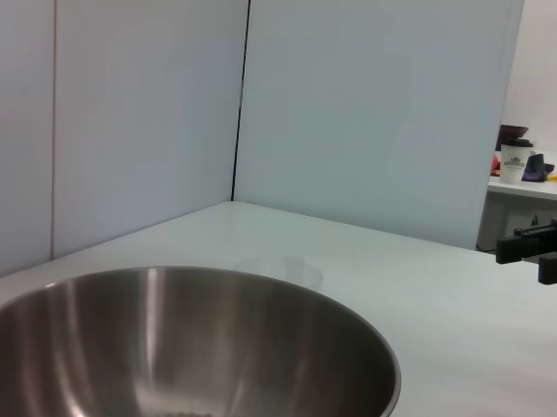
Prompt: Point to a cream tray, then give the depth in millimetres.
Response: I can't see the cream tray here.

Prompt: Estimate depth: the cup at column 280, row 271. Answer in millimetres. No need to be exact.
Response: 699 mm

